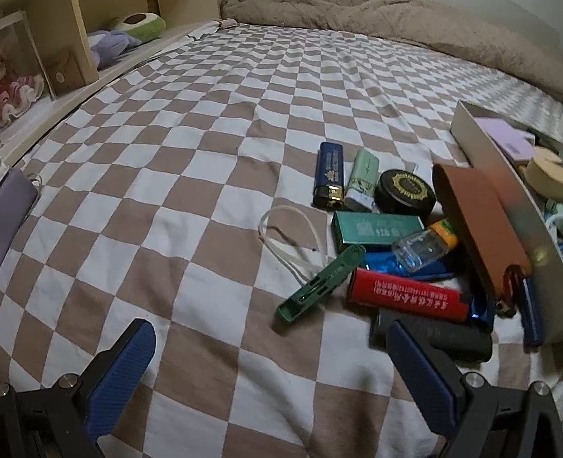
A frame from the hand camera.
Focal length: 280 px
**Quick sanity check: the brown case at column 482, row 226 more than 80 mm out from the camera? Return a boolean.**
True

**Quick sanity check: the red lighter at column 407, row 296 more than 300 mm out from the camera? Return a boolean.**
False

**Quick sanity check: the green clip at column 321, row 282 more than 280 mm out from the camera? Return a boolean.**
False

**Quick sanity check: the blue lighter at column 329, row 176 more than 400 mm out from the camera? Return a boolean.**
False

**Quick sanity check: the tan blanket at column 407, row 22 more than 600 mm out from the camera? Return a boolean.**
True

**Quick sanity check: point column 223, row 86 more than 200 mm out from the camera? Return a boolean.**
True

